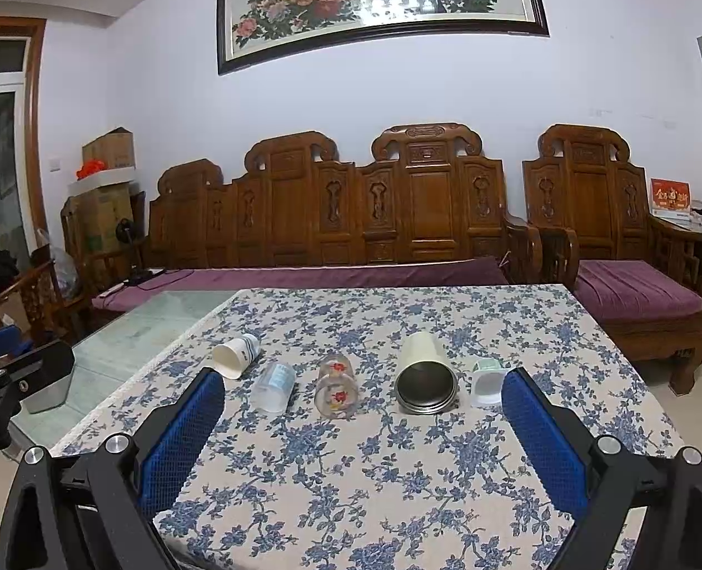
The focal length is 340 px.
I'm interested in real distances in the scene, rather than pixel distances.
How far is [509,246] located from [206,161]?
1703mm

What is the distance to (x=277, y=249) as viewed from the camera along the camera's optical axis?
174.9cm

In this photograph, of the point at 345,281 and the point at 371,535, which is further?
the point at 345,281

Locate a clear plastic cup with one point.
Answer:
(274, 387)

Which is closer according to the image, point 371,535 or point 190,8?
point 371,535

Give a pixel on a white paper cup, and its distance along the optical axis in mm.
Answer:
(235, 355), 588 mm

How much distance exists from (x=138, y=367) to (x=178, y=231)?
1494 mm

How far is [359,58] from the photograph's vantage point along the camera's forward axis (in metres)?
1.45

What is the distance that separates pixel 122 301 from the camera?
4.647 feet

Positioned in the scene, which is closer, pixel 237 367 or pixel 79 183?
pixel 237 367

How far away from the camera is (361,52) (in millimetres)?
1433

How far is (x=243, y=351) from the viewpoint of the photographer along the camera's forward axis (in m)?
0.60

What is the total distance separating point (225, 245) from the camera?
1834mm

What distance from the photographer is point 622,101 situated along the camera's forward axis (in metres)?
1.13

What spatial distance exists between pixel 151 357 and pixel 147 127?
1949 millimetres

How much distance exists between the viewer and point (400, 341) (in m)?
0.68

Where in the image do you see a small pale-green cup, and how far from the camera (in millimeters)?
[486, 381], 458 millimeters

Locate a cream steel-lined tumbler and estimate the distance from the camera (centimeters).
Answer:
(424, 375), 49.0 centimeters

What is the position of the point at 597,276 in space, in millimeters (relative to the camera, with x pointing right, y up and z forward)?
(946, 27, 1068)

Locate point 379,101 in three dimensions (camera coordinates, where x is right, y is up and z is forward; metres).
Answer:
(0.133, 0.895, 1.502)

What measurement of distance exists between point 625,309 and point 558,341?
0.53m
